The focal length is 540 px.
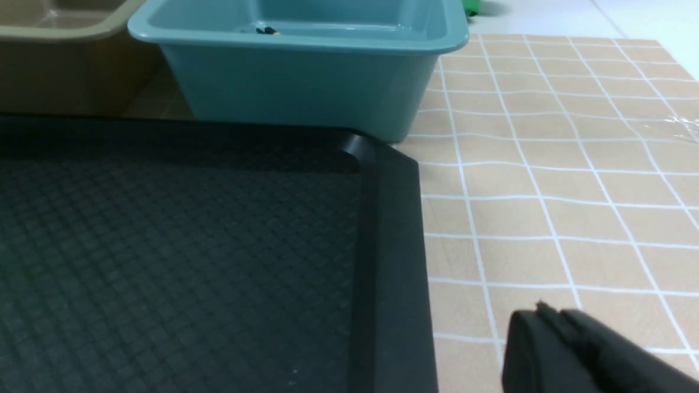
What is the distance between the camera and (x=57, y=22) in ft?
2.030

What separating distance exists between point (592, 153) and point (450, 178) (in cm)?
12.1

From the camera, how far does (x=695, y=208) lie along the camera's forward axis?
1.212 feet

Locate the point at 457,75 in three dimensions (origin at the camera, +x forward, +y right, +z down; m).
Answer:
(0.531, 0.106, -0.119)

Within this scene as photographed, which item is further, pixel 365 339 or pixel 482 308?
pixel 482 308

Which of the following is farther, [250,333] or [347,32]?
[347,32]

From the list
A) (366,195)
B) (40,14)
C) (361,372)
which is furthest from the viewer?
(40,14)

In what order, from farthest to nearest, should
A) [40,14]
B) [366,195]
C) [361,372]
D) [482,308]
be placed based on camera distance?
[40,14] → [366,195] → [482,308] → [361,372]

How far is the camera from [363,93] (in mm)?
391

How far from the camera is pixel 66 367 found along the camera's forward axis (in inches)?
10.18

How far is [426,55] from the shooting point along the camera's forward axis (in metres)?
0.351

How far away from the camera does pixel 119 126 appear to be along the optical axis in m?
0.418

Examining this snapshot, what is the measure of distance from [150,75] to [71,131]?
0.106 meters

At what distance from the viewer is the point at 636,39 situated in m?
0.612

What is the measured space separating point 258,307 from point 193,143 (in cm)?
17.7

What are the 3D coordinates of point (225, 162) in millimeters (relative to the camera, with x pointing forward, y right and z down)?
(399, -92, -25)

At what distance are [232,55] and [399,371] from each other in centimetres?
24.3

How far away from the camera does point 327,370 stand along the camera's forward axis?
0.849ft

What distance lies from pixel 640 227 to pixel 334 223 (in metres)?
0.201

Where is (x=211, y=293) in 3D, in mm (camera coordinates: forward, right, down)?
(297, -77, 54)

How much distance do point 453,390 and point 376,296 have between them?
5.8 centimetres

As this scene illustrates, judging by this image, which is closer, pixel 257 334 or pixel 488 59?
pixel 257 334

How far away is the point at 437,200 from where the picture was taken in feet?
1.226
